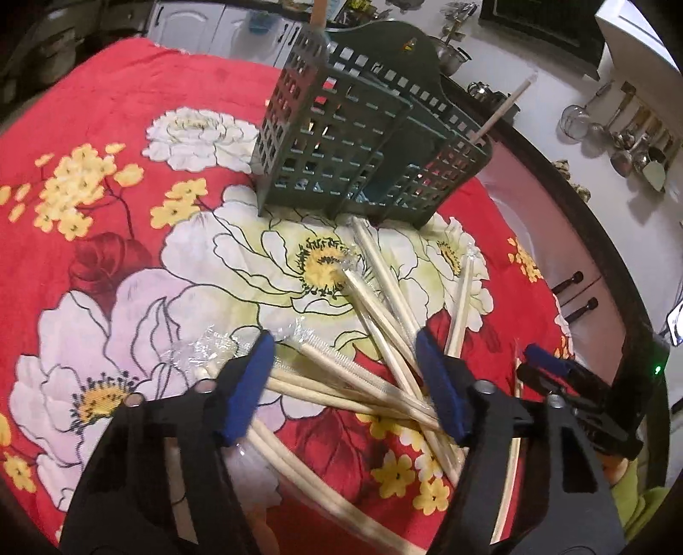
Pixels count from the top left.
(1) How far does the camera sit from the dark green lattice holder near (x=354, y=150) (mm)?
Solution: about 156 millimetres
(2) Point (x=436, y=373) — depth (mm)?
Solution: about 86 millimetres
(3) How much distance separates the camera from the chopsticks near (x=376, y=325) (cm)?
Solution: about 15.1 centimetres
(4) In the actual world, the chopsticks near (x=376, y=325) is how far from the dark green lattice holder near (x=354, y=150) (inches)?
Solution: about 4.3 inches
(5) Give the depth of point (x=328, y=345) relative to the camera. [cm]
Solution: about 13.3 centimetres
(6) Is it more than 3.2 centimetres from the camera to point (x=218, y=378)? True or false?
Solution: true
